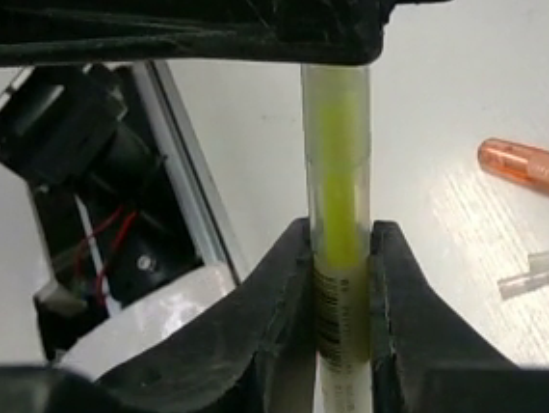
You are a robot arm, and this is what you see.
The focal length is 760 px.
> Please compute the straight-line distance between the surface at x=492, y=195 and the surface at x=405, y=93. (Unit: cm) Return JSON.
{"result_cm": 10.5}
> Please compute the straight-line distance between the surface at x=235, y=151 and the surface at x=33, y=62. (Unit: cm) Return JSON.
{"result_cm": 46.4}
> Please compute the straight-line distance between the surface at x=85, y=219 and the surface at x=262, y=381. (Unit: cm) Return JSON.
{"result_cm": 53.2}
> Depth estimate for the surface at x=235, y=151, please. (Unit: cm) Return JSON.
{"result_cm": 58.3}
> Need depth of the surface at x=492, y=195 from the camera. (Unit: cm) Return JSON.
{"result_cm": 49.6}
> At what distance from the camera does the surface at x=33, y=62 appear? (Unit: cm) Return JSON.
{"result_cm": 11.9}
